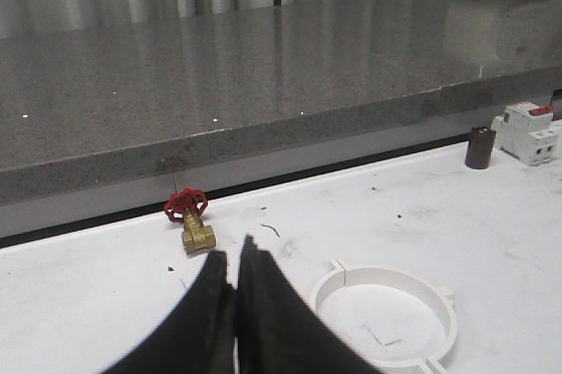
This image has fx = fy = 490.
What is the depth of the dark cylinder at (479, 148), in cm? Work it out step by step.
True span ≈ 5.7 cm
Edges: (475, 169), (484, 126)
Span in the image = sqrt((484 - 475)^2 + (169 - 126)^2) = 44 px
Distance = focal length * true span / span in the image = 490 * 5.7 / 44 = 63.5 cm
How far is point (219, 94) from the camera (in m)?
0.70
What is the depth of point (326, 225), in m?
0.58
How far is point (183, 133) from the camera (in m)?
0.59
